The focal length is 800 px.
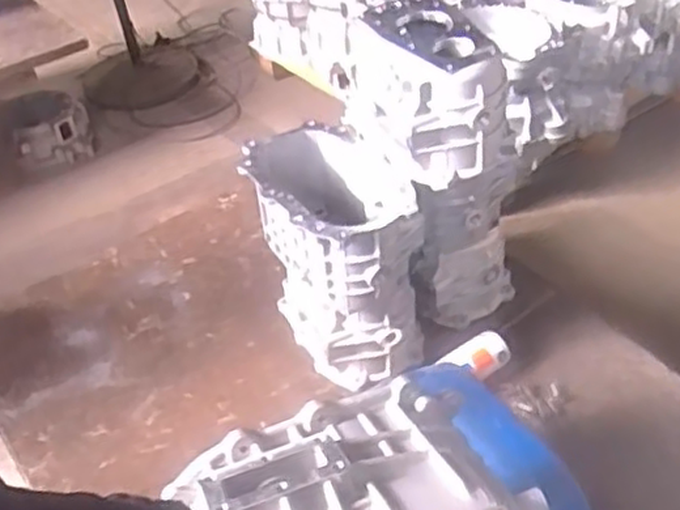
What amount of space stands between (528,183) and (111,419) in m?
1.664

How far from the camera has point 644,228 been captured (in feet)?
7.946

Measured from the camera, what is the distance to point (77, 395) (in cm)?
131.9

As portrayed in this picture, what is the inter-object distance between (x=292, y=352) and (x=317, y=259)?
0.271m

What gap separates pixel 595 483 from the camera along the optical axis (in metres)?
1.153

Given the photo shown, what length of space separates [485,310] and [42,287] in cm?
83.3

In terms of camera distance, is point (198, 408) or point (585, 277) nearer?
point (198, 408)

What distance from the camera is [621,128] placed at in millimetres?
2679

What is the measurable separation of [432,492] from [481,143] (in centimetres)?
63.0

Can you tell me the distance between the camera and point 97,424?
1.247 metres

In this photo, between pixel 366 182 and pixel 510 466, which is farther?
pixel 366 182

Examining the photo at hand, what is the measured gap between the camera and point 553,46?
7.182 ft

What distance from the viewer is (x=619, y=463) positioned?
1164 mm

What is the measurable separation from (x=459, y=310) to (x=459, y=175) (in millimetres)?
311

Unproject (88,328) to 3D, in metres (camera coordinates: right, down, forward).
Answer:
(-0.452, 0.133, 1.431)

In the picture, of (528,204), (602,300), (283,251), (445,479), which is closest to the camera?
(445,479)

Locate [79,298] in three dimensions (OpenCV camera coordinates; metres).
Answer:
(-0.487, 0.082, 1.487)

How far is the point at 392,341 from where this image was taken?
1256 mm

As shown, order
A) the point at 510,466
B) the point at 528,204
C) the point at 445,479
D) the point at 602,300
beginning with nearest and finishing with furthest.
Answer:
the point at 445,479, the point at 510,466, the point at 602,300, the point at 528,204

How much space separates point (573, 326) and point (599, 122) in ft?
4.466

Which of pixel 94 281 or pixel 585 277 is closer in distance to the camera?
pixel 94 281

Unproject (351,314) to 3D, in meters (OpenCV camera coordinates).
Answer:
(0.017, 0.090, 1.209)

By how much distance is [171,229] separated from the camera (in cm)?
172.6
